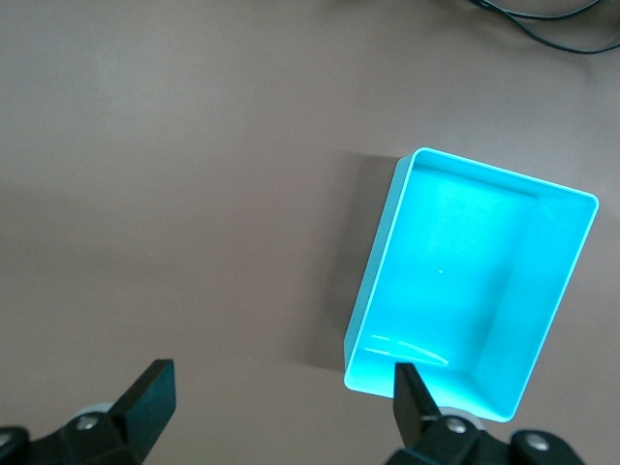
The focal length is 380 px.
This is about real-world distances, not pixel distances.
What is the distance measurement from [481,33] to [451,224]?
267 mm

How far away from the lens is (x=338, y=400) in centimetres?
60.4

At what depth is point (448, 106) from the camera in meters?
0.527

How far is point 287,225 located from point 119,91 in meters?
0.295

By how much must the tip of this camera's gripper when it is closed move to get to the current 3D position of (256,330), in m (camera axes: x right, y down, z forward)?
(-0.076, 0.090, 0.414)

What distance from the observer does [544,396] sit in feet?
2.014

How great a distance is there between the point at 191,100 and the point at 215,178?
0.111 m

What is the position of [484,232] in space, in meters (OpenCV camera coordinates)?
(0.258, -0.002, 0.558)

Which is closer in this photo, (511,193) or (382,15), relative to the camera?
(382,15)

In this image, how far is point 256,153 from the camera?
20.88 inches

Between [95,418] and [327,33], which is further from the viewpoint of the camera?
[327,33]

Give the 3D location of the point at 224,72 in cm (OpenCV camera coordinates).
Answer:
(-12.0, -22.1, 51.0)

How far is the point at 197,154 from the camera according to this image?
528 mm

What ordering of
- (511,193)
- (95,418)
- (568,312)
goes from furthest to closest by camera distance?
(568,312) > (511,193) > (95,418)

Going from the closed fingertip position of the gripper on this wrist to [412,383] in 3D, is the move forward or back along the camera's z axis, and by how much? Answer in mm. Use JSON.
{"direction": "back", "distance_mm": 36}

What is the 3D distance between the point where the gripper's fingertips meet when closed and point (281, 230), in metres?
0.394

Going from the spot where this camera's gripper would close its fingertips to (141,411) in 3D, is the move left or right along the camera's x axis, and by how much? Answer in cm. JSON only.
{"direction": "left", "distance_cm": 4.5}

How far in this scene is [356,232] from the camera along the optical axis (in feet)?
1.822

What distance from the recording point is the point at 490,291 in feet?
1.884

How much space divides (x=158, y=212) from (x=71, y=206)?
0.125 meters

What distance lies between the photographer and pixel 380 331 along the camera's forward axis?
1.912ft

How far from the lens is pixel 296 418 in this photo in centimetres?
60.7

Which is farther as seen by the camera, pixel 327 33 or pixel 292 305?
pixel 292 305

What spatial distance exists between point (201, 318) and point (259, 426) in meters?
0.206

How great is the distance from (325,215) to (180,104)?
25.4 cm

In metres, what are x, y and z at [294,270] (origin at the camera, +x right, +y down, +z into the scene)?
(-0.027, 0.055, 0.563)

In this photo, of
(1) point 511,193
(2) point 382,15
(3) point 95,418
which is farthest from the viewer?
(1) point 511,193
